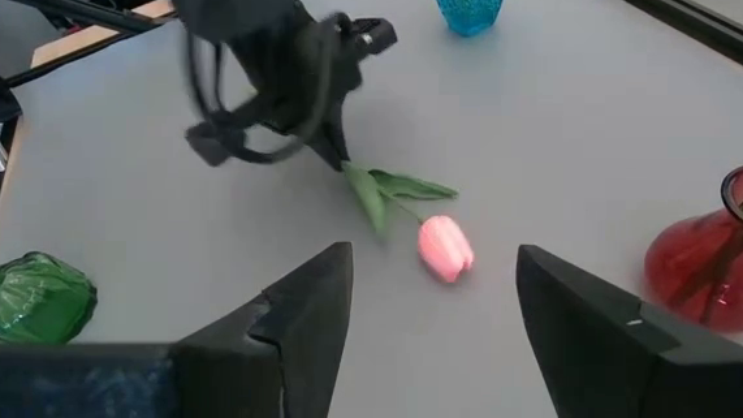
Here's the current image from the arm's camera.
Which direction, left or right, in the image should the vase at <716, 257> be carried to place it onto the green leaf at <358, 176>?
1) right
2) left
2
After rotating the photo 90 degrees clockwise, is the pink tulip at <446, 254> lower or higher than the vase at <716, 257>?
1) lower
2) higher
2
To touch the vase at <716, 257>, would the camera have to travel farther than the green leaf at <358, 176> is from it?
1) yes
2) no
2
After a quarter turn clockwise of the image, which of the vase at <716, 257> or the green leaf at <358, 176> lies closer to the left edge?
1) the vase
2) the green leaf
1
